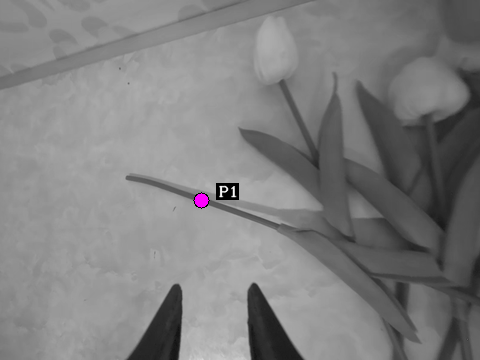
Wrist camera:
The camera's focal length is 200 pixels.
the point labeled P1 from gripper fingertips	10.2 cm
